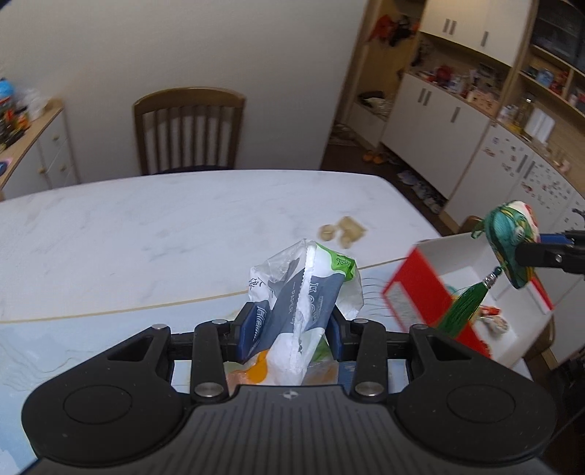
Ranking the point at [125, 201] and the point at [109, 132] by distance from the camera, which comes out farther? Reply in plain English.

The point at [109, 132], I'd say.

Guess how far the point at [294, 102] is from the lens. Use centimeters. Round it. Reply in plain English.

Around 116 cm.

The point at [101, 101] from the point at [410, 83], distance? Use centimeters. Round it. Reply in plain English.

Estimated: 239 cm.

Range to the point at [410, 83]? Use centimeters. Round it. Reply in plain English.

Depth: 201 cm.

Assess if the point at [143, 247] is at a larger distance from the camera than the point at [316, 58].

no

